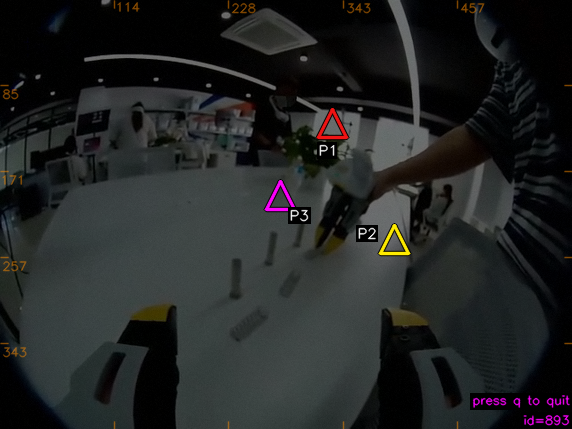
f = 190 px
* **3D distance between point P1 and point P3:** 5.2 m.
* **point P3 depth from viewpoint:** 0.8 m.
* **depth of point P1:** 4.9 m.
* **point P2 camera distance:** 0.5 m.
